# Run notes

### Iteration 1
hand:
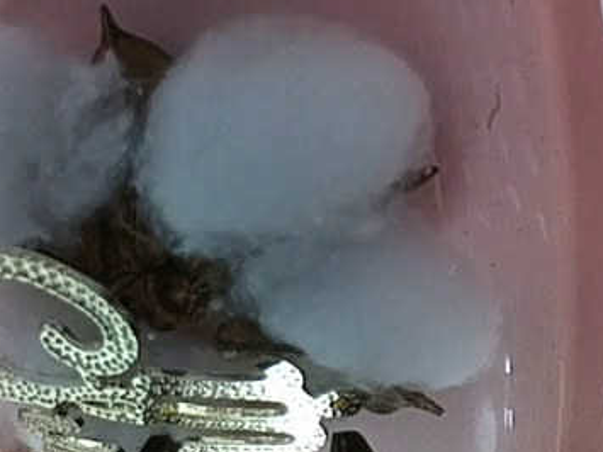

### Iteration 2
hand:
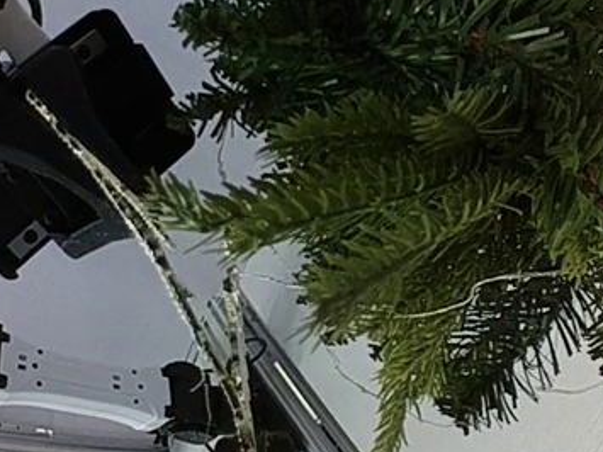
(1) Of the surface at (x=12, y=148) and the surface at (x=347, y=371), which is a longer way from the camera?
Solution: surface at (x=347, y=371)
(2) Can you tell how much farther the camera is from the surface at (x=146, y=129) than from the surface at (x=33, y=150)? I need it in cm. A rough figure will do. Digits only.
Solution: 6
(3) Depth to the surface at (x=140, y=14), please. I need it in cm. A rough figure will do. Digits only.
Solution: 63
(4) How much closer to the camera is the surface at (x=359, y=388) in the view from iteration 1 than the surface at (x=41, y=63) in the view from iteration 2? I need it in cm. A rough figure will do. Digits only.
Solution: 10
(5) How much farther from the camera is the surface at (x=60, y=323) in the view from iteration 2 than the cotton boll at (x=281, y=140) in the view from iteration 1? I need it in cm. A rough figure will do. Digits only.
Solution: 70
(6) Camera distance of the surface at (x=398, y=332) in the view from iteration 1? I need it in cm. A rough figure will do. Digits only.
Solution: 8
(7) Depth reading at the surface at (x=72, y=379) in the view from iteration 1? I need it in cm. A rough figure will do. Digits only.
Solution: 9
